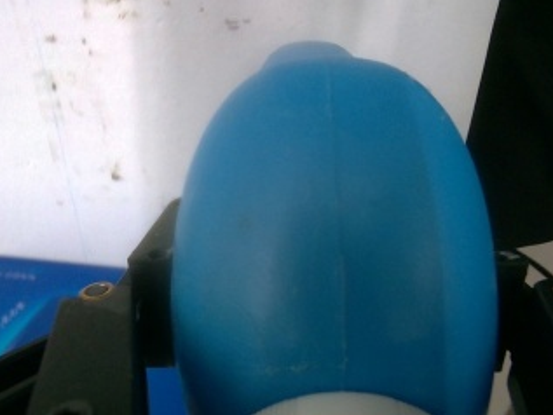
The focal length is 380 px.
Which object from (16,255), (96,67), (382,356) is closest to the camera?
(382,356)

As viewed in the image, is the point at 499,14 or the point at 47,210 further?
the point at 47,210

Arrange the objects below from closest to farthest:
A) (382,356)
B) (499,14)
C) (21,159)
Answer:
1. (382,356)
2. (499,14)
3. (21,159)

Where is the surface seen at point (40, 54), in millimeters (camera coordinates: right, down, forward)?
(-164, -106, 259)

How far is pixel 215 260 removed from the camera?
0.07 meters

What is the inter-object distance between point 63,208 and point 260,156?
0.976 feet

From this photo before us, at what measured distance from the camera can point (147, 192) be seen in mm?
298

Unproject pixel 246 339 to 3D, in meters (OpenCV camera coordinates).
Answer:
(-0.005, 0.022, 0.062)

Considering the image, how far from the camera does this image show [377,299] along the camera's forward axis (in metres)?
0.06

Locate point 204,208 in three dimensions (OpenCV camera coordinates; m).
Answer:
(-0.013, 0.000, 0.070)

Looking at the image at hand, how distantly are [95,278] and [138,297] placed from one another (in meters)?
0.27

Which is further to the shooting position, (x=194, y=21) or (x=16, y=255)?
(x=16, y=255)

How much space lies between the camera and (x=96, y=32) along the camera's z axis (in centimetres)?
25.1

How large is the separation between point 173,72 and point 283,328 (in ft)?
0.78

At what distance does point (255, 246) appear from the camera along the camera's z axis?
6.4cm

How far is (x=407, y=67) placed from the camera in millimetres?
246

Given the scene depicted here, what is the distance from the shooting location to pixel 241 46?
24.8 centimetres

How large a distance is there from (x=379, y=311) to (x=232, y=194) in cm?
3.2

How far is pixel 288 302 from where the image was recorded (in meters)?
0.06

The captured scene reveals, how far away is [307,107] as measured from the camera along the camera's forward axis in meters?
0.07

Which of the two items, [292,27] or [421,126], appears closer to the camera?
[421,126]

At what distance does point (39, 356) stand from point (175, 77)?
224mm
